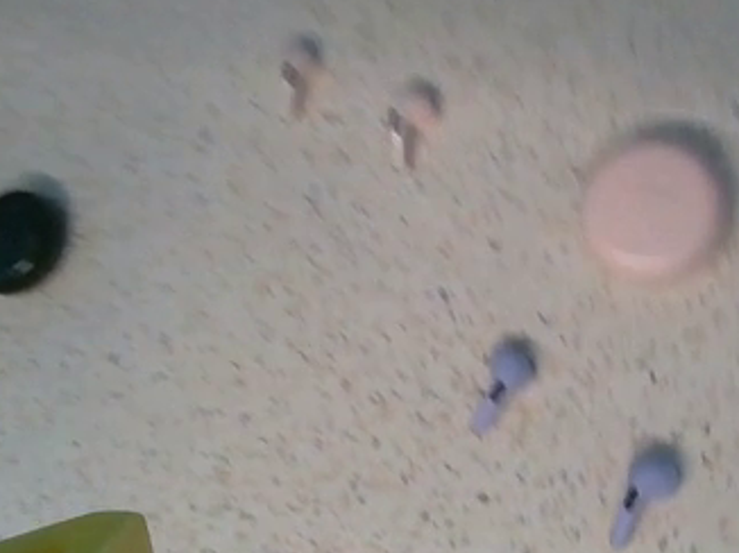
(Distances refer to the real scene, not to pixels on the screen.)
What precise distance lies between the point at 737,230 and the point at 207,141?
226 millimetres

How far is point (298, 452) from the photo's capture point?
0.35 meters

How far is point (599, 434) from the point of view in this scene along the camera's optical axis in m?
0.30

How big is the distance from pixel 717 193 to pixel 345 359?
0.497ft

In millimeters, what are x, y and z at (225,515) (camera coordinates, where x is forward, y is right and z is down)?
(361, -56, 94)

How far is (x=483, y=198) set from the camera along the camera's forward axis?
33.3cm

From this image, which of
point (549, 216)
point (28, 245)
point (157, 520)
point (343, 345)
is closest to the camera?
point (549, 216)

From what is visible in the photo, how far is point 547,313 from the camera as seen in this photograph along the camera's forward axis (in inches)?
12.41

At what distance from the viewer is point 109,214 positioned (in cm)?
41.3

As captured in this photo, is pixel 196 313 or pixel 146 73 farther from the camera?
pixel 146 73

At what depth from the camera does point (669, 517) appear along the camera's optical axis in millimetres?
287

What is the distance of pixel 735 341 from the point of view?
28.6 cm

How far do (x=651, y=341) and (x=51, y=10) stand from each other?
33.8cm

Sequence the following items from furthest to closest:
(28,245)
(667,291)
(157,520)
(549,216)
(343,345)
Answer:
1. (28,245)
2. (157,520)
3. (343,345)
4. (549,216)
5. (667,291)

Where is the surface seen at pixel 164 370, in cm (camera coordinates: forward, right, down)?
(38.5, -8.6, 3.9)

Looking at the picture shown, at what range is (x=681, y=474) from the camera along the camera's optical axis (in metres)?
0.29

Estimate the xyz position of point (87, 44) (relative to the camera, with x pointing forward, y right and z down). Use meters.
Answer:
(0.438, -0.137, -0.114)

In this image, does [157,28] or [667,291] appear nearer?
[667,291]

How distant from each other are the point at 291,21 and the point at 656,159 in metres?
0.18

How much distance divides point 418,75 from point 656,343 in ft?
0.46

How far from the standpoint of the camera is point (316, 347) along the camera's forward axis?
35.5cm

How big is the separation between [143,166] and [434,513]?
20.3cm

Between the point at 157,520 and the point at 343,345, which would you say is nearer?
the point at 343,345
